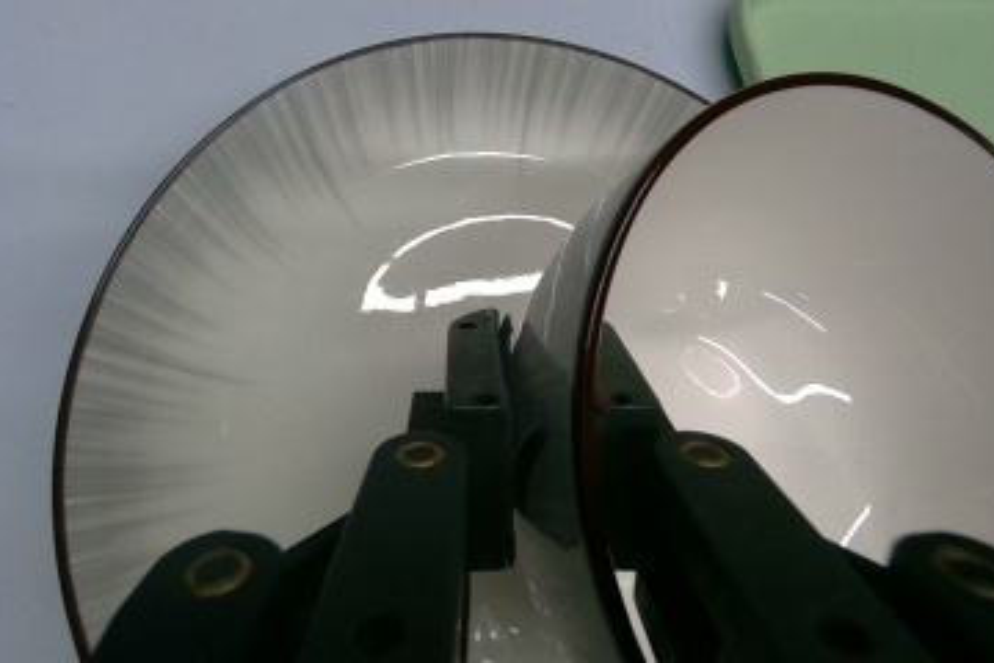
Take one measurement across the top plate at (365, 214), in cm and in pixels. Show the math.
True size ≈ 14.7 cm
Edge pixels: (62, 564), (526, 38)
Size in the image = √((526 − 62)² + (564 − 38)²) = 701 px
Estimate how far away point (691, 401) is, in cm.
15.5
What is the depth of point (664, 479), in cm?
6.9
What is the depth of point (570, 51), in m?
0.15
